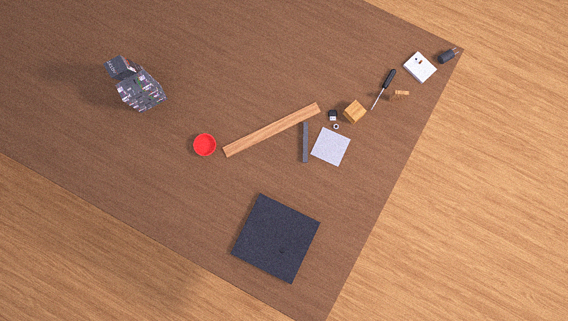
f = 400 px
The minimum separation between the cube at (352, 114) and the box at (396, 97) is 7.3 cm.
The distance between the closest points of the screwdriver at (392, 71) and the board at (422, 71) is 2.5 cm.
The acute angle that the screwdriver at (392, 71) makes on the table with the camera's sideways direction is 59 degrees.
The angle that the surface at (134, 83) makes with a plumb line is 90 degrees.
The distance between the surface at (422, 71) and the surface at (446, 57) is 6.7 cm.
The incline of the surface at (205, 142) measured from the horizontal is 0 degrees.
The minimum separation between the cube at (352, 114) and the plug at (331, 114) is 1.5 cm.
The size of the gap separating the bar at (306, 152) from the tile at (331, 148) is 0.7 cm.
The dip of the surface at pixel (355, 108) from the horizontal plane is 0 degrees.
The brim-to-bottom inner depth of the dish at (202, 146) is 1.6 cm.
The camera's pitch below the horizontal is 82 degrees.
